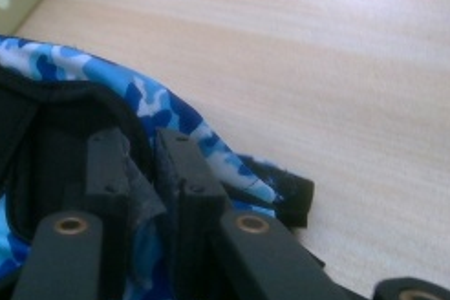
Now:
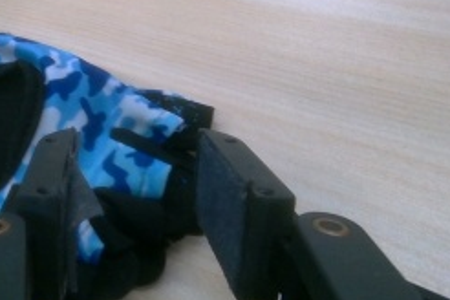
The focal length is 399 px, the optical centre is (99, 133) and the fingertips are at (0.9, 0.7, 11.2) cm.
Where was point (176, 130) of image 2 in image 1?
[274, 201]
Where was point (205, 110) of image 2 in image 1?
[305, 184]
